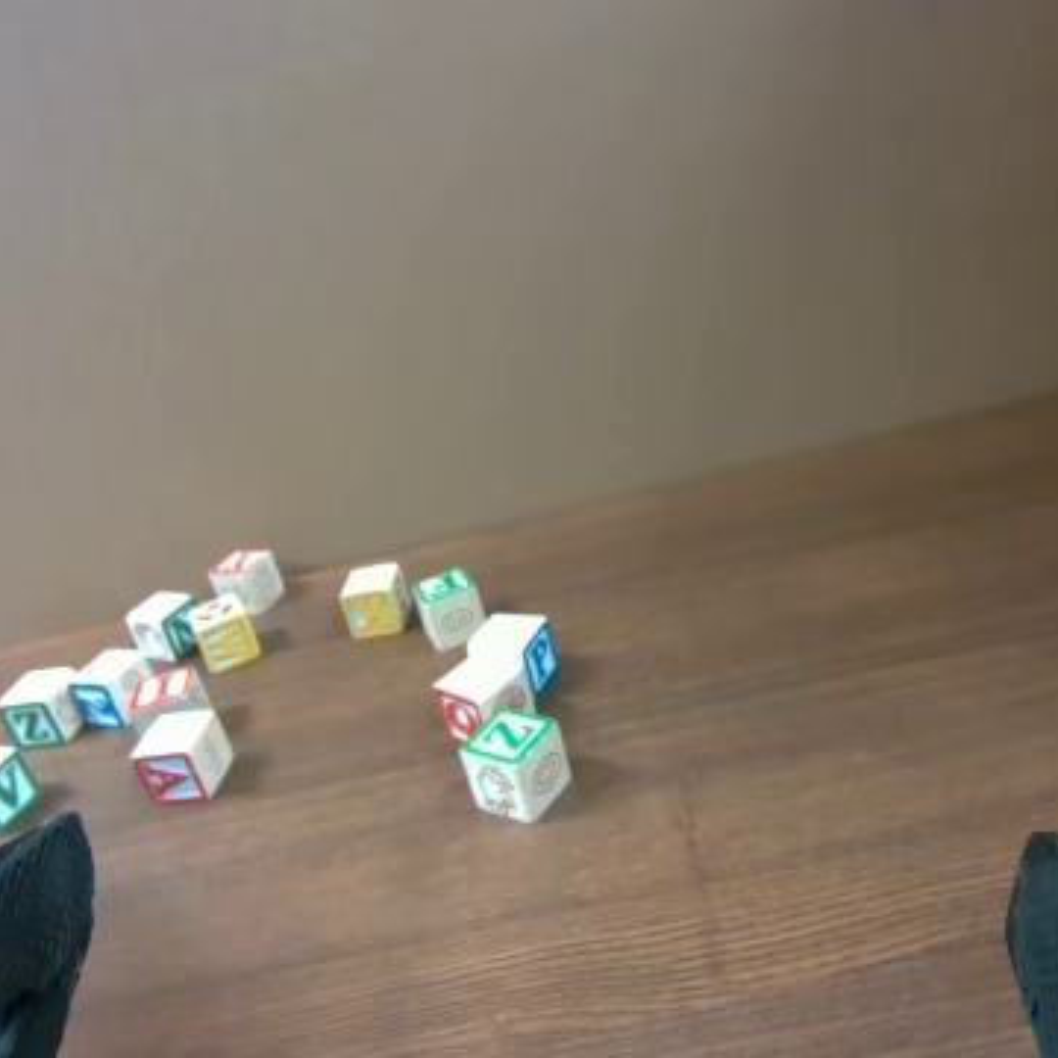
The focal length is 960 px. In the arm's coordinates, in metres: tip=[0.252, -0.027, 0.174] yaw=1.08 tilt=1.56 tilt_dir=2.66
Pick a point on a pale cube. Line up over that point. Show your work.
Pale cube: at (512, 759)
Spot straight below the gripper: below the image
Gap right in the image ≈ -0.051 m
Gap up in the image ≈ 0.225 m
Image right, in the arm's axes = (cos(yaw), sin(yaw)) = (cos(1.08), sin(1.08)) = (0.471, 0.882)
Image up, in the arm's axes = (-sin(yaw), cos(yaw)) = (-0.882, 0.471)
Move = gap right × image right + gap up × image up = -0.051 × (0.471, 0.882) + 0.225 × (-0.882, 0.471) = (-0.222, 0.061) m
Target = tip + move = (0.252, -0.027) + (-0.222, 0.061) = (0.030, 0.034) m
Length of the move = √((-0.222)² + 0.061²) = 0.230 m
Lined up before moving (within 0.02 m)? 0.230 ≥ 0.02, so no
